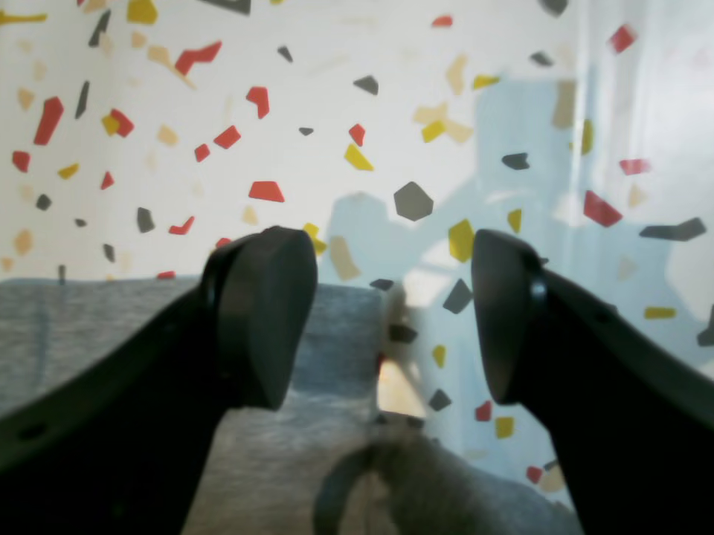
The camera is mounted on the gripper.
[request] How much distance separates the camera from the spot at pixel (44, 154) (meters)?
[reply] 0.178 m
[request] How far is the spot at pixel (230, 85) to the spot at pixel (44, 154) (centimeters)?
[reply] 8.6 cm
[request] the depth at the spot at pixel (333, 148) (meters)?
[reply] 0.161 m
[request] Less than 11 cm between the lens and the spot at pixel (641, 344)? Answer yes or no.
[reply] yes
